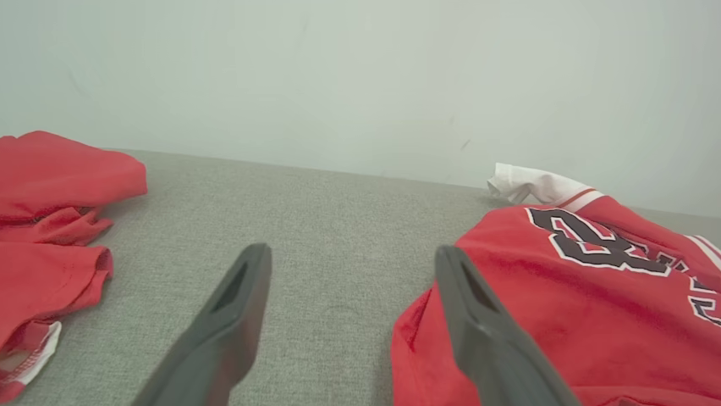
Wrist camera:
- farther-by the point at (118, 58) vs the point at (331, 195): 15 centimetres
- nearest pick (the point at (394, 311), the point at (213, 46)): the point at (394, 311)
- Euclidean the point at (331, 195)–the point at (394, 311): 16 centimetres
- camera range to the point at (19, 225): 25 centimetres
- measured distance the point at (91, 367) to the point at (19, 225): 12 centimetres
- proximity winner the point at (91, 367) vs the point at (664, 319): the point at (91, 367)
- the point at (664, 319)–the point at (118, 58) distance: 65 centimetres
